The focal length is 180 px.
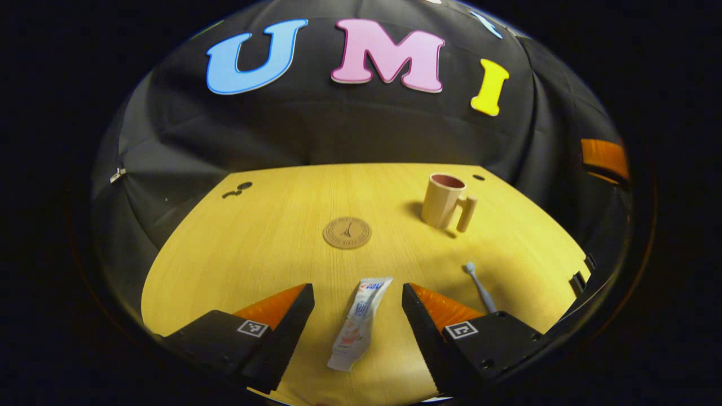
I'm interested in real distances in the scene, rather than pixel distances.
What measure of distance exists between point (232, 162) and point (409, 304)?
72.1 centimetres

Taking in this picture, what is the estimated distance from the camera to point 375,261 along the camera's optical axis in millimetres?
283

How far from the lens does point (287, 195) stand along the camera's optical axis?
45.1 cm

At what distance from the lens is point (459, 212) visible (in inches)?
16.36

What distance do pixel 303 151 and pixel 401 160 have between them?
36.2 cm

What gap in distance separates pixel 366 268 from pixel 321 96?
52.8cm

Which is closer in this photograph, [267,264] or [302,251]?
[267,264]

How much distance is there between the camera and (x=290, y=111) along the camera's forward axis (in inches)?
17.92

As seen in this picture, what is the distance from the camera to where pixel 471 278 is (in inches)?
9.37

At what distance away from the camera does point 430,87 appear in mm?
437

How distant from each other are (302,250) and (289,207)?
15.9 cm

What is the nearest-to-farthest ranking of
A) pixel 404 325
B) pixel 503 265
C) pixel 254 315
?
pixel 254 315 → pixel 404 325 → pixel 503 265

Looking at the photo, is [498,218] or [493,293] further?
[498,218]

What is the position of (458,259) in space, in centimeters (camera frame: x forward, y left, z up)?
(28.1, -17.8, -10.8)

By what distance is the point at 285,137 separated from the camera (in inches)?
20.72

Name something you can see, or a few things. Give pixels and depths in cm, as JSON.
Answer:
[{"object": "cup", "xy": [443, 198], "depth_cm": 31.4}, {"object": "bench", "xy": [265, 242], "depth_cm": 30.1}, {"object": "coaster", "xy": [348, 232], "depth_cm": 34.2}, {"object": "toothpaste", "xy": [358, 322], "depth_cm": 16.9}]

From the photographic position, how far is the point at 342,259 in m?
0.285

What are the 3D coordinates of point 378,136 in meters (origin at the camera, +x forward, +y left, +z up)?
(0.572, -0.059, 0.273)
